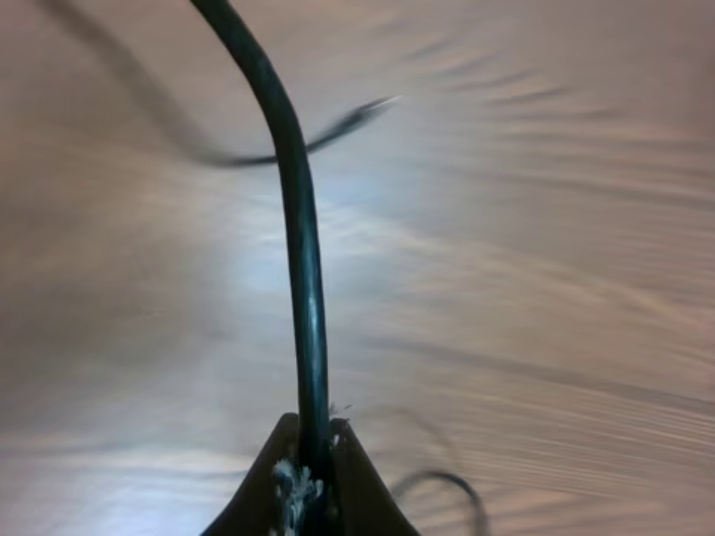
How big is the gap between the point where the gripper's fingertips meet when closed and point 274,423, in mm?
218

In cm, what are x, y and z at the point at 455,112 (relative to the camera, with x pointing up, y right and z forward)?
(10.3, 6.4, 32.4)

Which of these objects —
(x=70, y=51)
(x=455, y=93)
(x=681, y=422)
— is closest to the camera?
(x=70, y=51)

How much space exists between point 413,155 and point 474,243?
0.07 m

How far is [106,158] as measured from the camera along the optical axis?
9.97 inches

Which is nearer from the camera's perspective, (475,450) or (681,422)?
(475,450)

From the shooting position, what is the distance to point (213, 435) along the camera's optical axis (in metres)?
0.29

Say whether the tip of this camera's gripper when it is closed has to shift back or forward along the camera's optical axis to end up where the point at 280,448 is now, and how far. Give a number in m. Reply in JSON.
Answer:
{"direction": "back", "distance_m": 0.020}

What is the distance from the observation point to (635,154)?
380 millimetres

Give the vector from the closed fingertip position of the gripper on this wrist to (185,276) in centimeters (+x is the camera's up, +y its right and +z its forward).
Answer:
(2.9, -9.1, 17.8)

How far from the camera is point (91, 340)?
0.845ft

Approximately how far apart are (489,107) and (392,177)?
0.09m

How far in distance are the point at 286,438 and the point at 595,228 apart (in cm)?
35.3

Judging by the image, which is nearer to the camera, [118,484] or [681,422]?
[118,484]

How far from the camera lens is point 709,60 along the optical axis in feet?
1.31

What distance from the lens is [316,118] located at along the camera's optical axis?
11.51 inches

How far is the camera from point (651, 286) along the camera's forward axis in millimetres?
397

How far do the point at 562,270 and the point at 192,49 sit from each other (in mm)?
289

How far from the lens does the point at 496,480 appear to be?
0.36 metres

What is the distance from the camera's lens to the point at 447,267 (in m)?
0.33

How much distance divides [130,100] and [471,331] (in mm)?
259

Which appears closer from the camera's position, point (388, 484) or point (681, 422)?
point (388, 484)

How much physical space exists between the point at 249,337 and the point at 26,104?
0.17 m

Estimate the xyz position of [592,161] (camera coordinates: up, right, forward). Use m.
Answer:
(0.078, 0.171, 0.366)

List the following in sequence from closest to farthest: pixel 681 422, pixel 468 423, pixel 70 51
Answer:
pixel 70 51
pixel 468 423
pixel 681 422

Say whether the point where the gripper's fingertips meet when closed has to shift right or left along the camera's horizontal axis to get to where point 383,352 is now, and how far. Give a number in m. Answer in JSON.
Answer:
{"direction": "right", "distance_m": 0.025}

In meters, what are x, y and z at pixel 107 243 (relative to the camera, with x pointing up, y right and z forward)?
(0.014, -0.138, 0.257)
